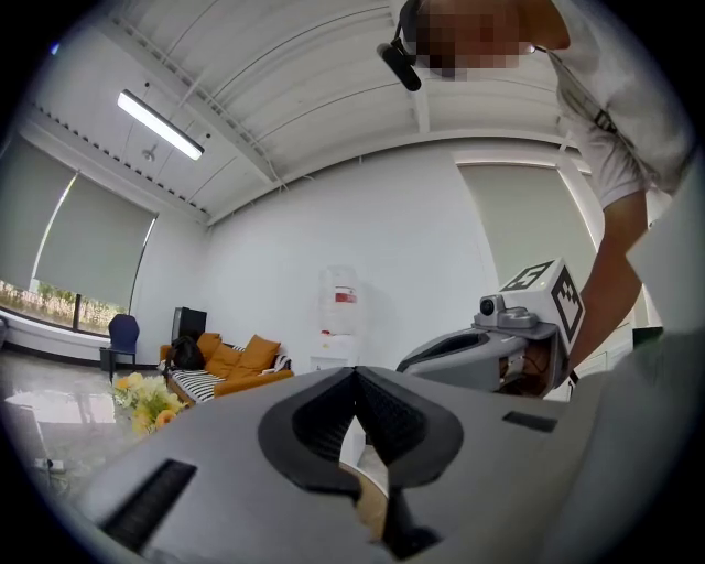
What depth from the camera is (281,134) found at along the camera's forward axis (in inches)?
56.56

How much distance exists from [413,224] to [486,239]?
0.592 m

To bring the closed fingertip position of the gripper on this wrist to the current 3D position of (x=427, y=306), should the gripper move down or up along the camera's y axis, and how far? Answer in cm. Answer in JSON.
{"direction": "down", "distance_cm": 11.7}

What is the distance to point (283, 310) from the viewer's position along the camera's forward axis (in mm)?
1504

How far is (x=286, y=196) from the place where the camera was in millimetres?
2014

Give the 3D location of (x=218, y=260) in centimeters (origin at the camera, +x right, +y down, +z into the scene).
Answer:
(-218.5, -35.6, 226.6)

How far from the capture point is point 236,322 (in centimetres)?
172.7

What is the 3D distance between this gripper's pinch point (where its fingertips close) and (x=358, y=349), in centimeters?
99.0

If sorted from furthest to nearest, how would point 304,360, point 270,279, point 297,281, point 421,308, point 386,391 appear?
point 270,279 → point 297,281 → point 304,360 → point 421,308 → point 386,391

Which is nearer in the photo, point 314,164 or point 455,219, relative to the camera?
point 455,219

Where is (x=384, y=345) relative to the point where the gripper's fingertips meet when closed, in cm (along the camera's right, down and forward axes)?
(21.9, 39.3, 100.7)

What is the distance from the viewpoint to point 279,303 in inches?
60.85

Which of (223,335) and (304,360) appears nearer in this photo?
(304,360)

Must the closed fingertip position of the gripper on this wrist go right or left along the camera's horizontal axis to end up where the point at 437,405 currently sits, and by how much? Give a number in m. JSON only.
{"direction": "right", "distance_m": 0.025}

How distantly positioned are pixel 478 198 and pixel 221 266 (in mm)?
3395

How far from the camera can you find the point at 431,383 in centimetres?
7.1

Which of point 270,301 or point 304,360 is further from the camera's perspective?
point 270,301

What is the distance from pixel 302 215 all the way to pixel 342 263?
86.0 centimetres

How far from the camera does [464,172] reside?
137.8 centimetres

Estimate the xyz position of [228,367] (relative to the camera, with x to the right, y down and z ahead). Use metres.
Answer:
(-1.184, 0.814, 1.263)

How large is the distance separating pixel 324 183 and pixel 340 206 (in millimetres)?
517

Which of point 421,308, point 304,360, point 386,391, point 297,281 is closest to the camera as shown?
point 386,391

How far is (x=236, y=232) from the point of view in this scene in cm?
226.6

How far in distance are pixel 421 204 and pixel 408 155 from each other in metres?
0.744

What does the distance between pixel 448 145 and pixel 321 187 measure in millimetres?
1567

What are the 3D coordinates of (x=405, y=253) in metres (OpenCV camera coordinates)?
(0.413, -0.221, 1.245)

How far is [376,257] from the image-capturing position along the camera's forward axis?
1324 millimetres
